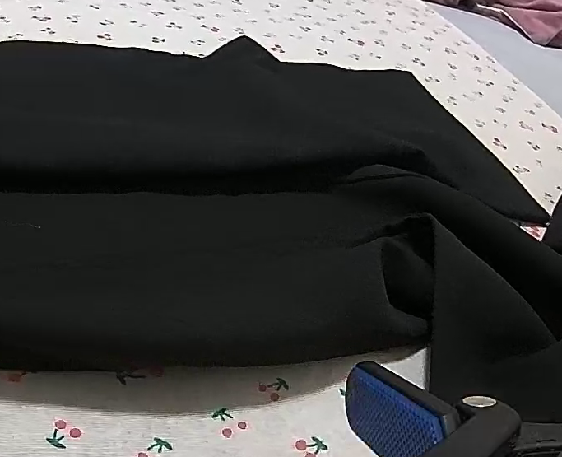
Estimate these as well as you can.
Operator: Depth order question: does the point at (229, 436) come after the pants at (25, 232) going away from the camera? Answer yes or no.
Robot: No.
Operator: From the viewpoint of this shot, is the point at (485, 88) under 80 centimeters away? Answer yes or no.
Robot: Yes.
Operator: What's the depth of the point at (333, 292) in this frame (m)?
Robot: ~0.257 meters.
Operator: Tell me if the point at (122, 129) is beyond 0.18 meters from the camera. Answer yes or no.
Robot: Yes.
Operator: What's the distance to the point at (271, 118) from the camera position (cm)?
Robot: ~39.5 centimeters.
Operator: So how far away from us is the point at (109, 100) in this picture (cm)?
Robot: ~37.0 centimeters.
